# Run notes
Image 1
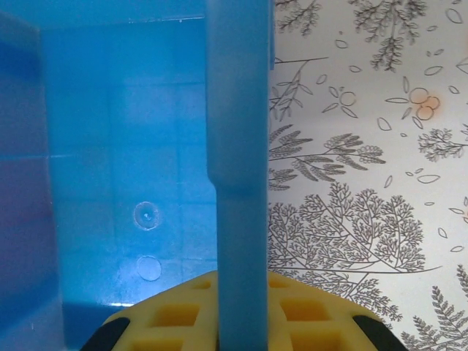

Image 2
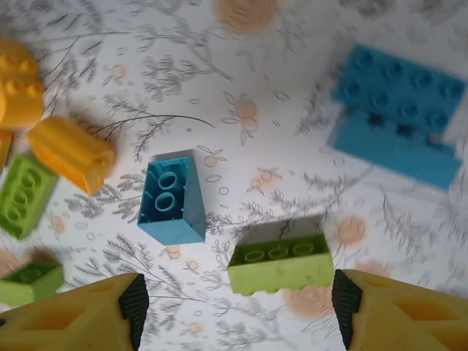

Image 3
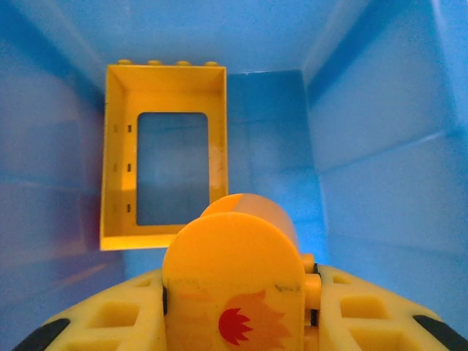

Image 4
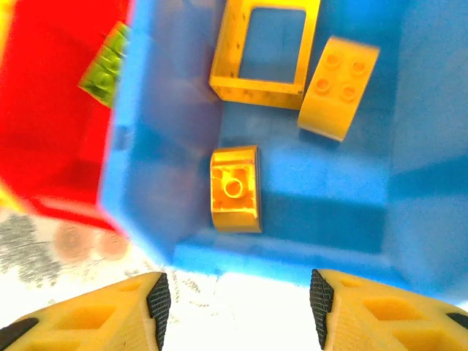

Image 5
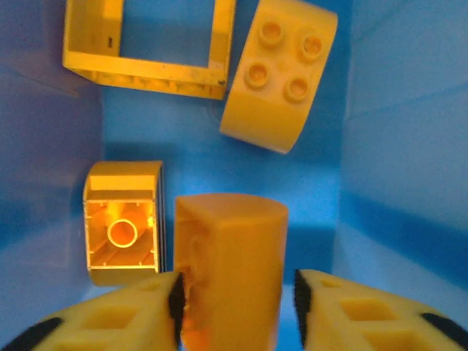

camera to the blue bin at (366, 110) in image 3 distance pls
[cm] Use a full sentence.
From the lens, the blue bin at (366, 110) in image 3 is about 12.6 centimetres away.
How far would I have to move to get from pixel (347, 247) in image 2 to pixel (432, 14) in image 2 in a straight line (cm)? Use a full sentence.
Taking depth into account, pixel (347, 247) in image 2 and pixel (432, 14) in image 2 are 14.9 centimetres apart.
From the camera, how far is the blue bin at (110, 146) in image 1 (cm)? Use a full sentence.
The distance between the lens and the blue bin at (110, 146) in image 1 is 16.6 centimetres.
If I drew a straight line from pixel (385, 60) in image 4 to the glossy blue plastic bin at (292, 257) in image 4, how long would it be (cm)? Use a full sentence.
The Euclidean distance from pixel (385, 60) in image 4 to the glossy blue plastic bin at (292, 257) in image 4 measures 15.4 centimetres.
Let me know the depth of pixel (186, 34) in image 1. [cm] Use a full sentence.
The distance between the lens and pixel (186, 34) in image 1 is 15.2 centimetres.
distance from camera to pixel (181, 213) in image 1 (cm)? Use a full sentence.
The distance from the camera to pixel (181, 213) in image 1 is 16.6 centimetres.
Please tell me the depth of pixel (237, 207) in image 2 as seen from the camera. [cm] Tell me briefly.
The depth of pixel (237, 207) in image 2 is 20.2 centimetres.
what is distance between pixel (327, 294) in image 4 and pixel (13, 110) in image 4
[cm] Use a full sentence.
Pixel (13, 110) in image 4 lies at a distance from pixel (327, 294) in image 4 of about 23.3 centimetres.
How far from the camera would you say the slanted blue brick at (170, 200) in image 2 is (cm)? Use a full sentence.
The slanted blue brick at (170, 200) in image 2 is at a depth of 18.4 centimetres.
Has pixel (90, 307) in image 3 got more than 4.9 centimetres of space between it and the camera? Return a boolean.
True
